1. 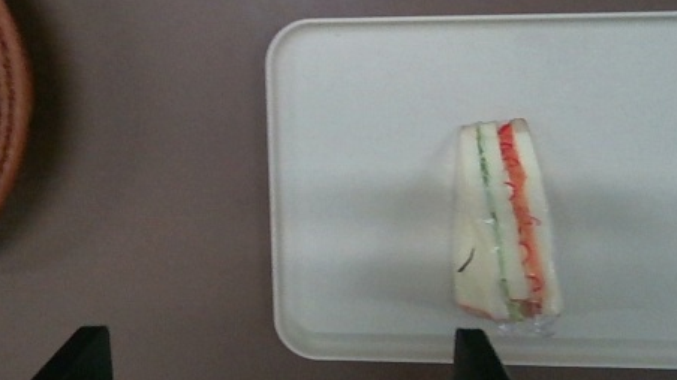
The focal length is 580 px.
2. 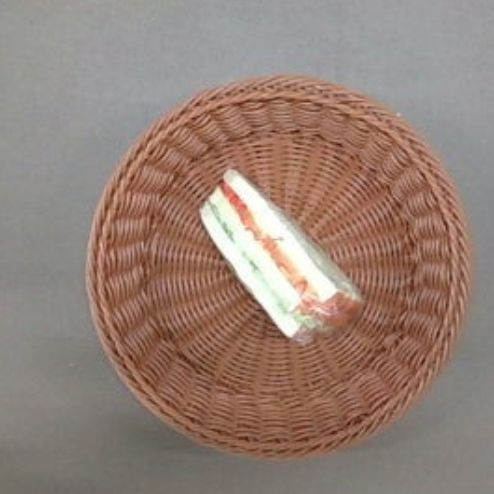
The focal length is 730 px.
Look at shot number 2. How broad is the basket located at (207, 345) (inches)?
11.5 inches.
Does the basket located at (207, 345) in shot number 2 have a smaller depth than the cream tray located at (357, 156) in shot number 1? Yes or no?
No.
